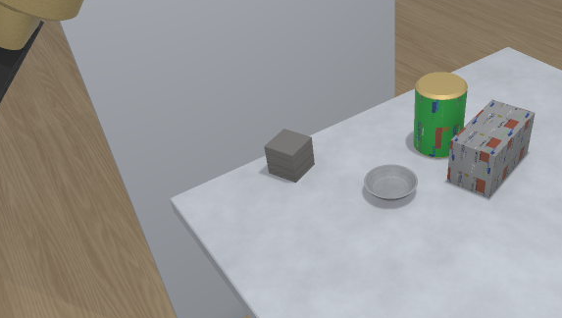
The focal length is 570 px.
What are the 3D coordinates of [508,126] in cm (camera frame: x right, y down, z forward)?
(31.4, -4.6, 76.2)

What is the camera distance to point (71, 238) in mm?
2012

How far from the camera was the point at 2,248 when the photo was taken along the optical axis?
6.604 ft

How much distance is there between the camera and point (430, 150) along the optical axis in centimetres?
83.5

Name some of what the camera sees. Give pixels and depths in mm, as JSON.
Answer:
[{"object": "cube", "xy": [289, 155], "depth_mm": 812}, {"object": "can", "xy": [438, 112], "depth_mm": 790}, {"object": "bowl", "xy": [390, 182], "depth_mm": 807}, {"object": "box", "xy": [489, 147], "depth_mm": 730}]

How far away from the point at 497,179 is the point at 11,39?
60.7 cm

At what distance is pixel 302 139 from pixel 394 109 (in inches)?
8.42

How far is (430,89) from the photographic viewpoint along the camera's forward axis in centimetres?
79.3

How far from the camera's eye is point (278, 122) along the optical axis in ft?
4.458

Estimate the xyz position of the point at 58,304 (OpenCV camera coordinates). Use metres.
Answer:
(-0.679, 0.448, 1.774)

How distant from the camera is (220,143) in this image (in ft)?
4.272

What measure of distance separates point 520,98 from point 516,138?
0.219 metres

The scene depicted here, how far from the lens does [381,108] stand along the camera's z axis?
970 millimetres

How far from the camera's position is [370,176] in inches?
31.76

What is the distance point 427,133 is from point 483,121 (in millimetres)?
82
